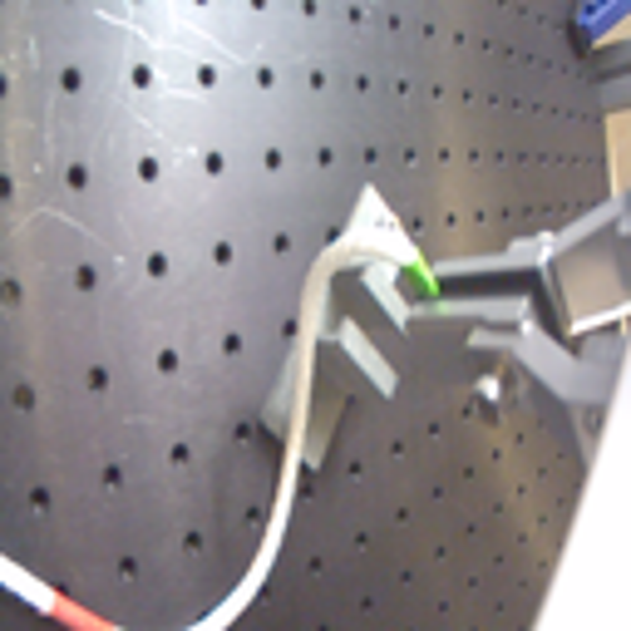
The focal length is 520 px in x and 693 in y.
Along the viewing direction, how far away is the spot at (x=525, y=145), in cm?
about 29.6 centimeters
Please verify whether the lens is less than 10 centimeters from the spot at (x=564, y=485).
nope
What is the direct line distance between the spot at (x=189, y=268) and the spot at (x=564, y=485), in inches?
about 11.2 inches
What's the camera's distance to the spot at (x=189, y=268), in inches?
about 6.8 inches
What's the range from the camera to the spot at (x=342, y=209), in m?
about 0.212 meters
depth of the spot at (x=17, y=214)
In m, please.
about 0.140 meters
